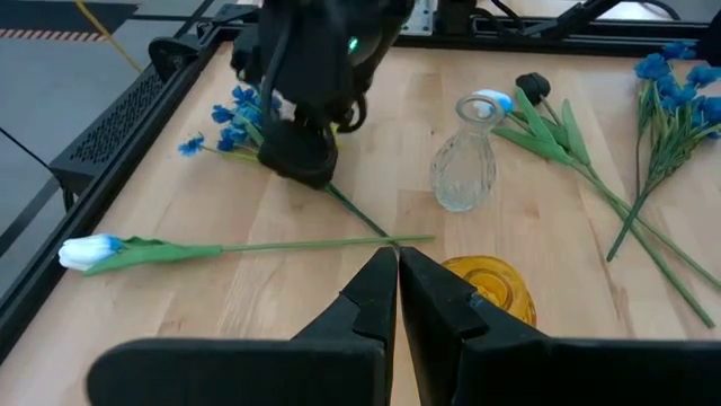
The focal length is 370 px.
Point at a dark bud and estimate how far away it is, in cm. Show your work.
Pixel: (532, 82)
Opposite edges: (525, 74), (544, 97)
Apparent size = sqrt((544 - 525)**2 + (97 - 74)**2) = 30 px
True size ~ 3.8 cm
Distance = focal length * true size / apparent size = 370 * 3.8 / 30 = 46.9 cm
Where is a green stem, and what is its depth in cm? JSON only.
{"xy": [256, 246], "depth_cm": 34.7}
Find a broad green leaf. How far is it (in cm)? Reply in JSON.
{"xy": [542, 133], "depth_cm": 40.5}
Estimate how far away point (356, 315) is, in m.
0.07
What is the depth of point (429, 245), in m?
0.34
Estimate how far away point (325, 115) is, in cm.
30.9
